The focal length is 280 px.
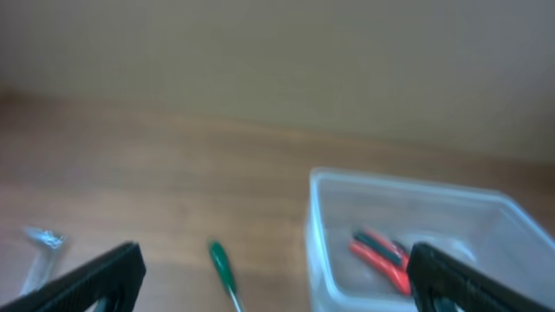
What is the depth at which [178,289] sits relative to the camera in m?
0.328

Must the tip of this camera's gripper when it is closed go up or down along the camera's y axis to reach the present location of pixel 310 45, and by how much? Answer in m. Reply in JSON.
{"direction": "up", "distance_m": 0.259}

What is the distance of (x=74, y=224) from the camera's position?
14.71 inches

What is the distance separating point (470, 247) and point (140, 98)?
0.704 m

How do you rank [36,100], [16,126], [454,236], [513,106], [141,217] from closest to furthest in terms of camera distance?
[141,217] → [454,236] → [16,126] → [36,100] → [513,106]

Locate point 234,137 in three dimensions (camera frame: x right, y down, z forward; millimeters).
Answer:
(-95, -42, 606)

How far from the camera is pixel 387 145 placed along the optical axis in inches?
27.22

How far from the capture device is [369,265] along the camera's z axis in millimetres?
398

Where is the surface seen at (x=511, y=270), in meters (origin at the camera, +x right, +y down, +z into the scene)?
(0.324, 0.159, 0.388)

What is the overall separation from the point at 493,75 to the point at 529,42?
81 mm

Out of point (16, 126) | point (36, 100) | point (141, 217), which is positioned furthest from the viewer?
point (36, 100)

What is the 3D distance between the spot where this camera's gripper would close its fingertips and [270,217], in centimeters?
35.3

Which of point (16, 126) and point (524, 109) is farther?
point (524, 109)

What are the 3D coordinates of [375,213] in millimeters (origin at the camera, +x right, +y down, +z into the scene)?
(149, 88, 435)

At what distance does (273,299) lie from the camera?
0.338 m

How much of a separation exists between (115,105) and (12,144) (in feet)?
0.658

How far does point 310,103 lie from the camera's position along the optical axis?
644 millimetres

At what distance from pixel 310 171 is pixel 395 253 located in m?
0.218

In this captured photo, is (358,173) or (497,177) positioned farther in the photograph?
(497,177)

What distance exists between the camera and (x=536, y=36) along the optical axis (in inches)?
22.19

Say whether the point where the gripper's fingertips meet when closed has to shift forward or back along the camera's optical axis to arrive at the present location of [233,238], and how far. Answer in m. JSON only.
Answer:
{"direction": "forward", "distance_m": 0.303}

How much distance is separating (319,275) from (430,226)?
10.15 inches

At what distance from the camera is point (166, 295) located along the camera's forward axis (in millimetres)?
321

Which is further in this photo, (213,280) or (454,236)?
(454,236)

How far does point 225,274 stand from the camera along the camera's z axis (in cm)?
34.2

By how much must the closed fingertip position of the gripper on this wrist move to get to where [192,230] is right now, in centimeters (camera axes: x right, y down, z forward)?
(-12.1, 7.1, 30.2)

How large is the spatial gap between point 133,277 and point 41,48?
2.280 feet
